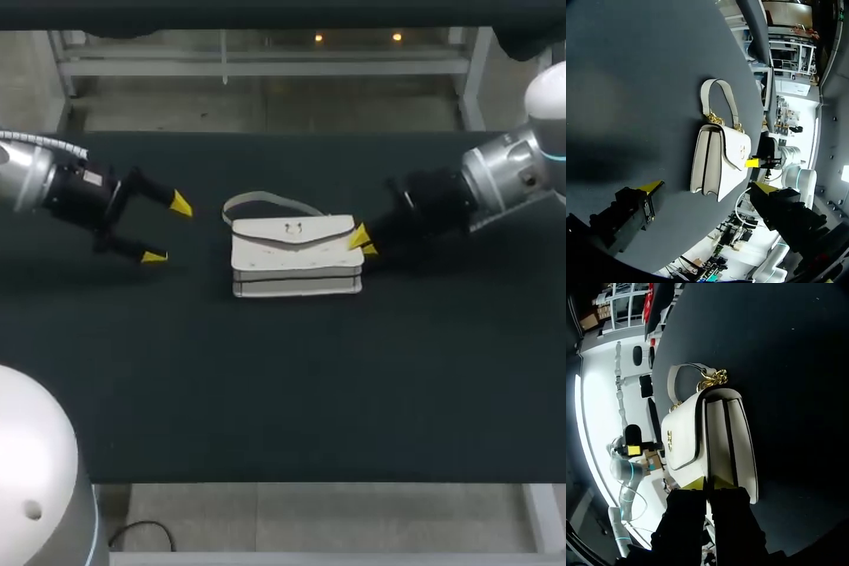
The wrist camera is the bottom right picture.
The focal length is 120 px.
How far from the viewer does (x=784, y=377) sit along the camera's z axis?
7.2 cm

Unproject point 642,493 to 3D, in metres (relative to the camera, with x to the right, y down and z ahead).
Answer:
(-1.655, 1.731, 2.485)

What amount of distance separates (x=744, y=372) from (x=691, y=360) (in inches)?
4.61

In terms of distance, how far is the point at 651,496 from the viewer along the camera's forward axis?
8.600 ft

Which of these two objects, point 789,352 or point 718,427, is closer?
point 789,352

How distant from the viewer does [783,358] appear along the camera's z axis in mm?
67

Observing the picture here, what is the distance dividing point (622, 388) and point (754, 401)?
3.143 metres

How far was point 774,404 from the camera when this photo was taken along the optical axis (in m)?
0.086

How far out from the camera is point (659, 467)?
2.412 m

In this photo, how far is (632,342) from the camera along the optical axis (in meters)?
2.288

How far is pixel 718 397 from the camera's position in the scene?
0.122 meters

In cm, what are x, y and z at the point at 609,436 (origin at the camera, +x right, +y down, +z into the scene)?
(-228.8, 26.8, 223.8)

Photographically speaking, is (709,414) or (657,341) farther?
(657,341)

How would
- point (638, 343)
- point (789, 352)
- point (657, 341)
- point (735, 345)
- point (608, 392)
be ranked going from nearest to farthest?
point (789, 352) < point (735, 345) < point (608, 392) < point (638, 343) < point (657, 341)

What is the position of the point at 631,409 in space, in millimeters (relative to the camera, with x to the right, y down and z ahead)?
(-1769, -365, 2497)

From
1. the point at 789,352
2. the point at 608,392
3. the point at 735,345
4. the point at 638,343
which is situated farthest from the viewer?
the point at 638,343

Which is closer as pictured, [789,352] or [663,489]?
[789,352]

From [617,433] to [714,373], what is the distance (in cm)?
304.9

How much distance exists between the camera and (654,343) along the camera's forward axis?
8.609ft

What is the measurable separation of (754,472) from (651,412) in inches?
53.07

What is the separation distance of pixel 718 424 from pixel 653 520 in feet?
13.295

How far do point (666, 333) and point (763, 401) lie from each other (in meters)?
0.350

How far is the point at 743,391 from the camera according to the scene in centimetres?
11.2
